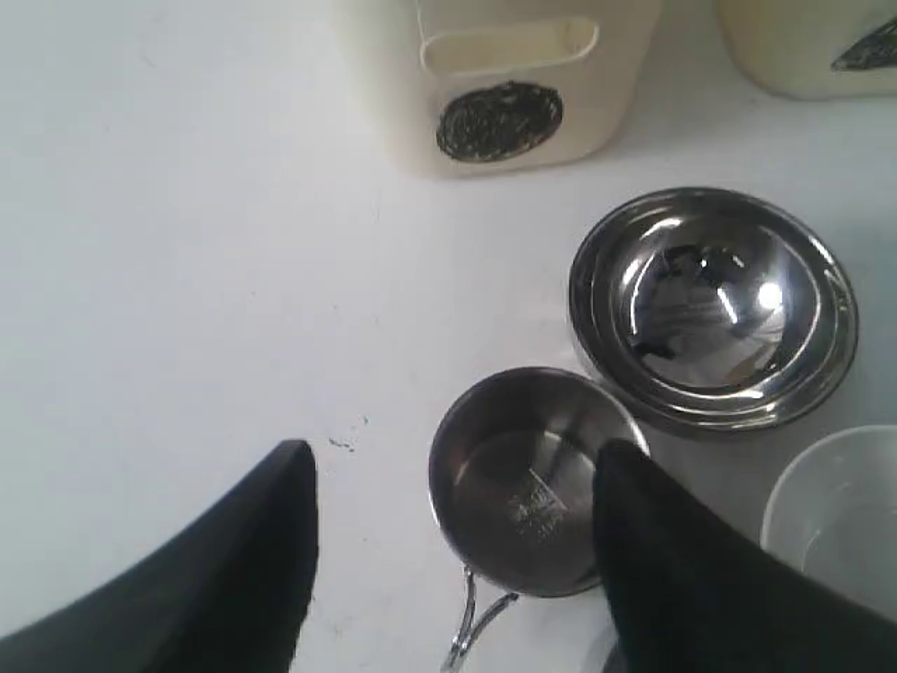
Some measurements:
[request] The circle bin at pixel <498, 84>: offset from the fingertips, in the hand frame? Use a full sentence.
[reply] The fingertips will meet the circle bin at pixel <498, 84> after a gripper-frame move of 2.4 cm to the right, 5.4 cm up and 25.4 cm forward.
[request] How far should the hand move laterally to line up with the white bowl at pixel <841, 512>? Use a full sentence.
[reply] To be in line with the white bowl at pixel <841, 512>, the fingertips should slide 17.2 cm to the right.
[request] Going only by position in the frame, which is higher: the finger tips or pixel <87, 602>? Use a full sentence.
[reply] The finger tips are higher in the frame.
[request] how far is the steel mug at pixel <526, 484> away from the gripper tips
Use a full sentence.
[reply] The gap from the gripper tips to the steel mug at pixel <526, 484> is around 21.2 cm.
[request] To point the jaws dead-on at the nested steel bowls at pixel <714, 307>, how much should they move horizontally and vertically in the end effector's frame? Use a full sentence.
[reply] The gripper should go 12.2 cm to the right and 4.2 cm down.
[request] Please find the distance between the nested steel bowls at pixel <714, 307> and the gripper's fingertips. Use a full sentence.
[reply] The gap from the gripper tips to the nested steel bowls at pixel <714, 307> is around 23.8 cm.
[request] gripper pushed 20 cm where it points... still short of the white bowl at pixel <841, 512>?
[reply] no
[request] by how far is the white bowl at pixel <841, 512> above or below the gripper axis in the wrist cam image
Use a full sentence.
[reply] Aligning the fingers with the white bowl at pixel <841, 512>, as seen in the wrist camera, takes a vertical move of 12.1 cm down.
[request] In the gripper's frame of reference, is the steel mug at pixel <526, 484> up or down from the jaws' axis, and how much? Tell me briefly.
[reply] Move 11.9 cm down.
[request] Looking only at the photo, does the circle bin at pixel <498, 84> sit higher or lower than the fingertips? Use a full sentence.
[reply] The circle bin at pixel <498, 84> is higher in the photo.
